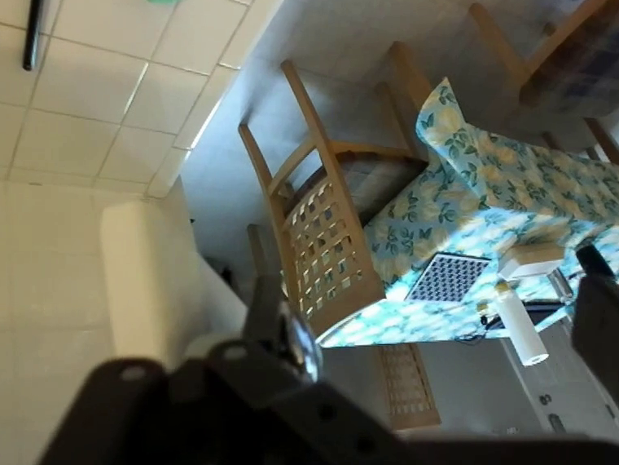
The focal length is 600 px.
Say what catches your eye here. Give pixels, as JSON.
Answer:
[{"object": "shiny knob", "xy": [300, 344]}]

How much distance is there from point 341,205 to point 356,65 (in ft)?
2.02

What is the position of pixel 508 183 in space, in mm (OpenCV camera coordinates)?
(610, -151, 1819)

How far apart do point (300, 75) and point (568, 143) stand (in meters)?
1.61

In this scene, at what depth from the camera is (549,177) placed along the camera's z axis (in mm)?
1994

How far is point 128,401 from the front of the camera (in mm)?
102

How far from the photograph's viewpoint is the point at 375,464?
0.267 ft

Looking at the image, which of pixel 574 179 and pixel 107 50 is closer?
pixel 107 50

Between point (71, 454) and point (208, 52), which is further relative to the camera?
point (208, 52)

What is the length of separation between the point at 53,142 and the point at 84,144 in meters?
0.04

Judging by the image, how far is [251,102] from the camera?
217.1 centimetres

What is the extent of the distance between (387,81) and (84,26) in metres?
1.77

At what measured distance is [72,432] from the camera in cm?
9.6

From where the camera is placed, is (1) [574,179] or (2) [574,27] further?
(1) [574,179]

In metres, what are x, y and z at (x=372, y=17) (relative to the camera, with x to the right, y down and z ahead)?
(0.213, -0.725, 2.014)

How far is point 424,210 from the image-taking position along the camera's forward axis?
1912mm

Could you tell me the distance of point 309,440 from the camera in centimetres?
8.7

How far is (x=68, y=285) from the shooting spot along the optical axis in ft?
2.51
